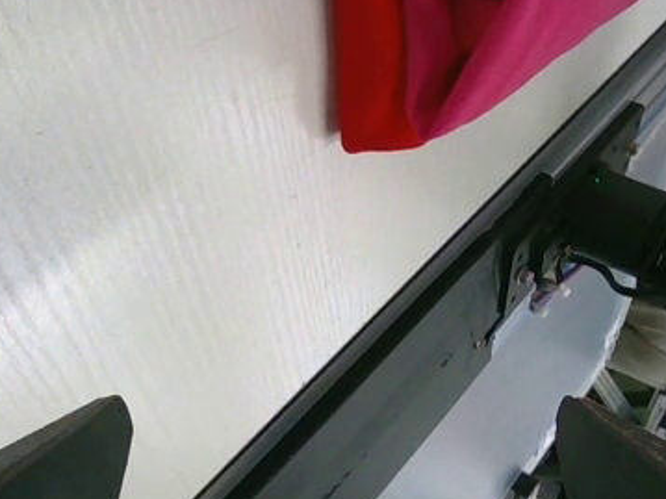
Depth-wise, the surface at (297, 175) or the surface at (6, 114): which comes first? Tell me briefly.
Should be the surface at (6, 114).
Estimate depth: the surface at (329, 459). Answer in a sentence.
The surface at (329, 459) sits about 37.5 cm away.
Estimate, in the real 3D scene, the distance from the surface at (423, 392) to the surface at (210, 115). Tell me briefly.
Around 28.5 cm.
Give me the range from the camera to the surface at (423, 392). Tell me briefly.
Depth: 45.0 cm.
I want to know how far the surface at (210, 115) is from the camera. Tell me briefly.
21.1 cm, roughly.
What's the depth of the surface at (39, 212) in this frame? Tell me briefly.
17.8 cm or so.
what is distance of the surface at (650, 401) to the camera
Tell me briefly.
Estimated at 304.8 cm.
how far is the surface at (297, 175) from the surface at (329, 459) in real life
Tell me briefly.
Estimated: 18.0 cm.
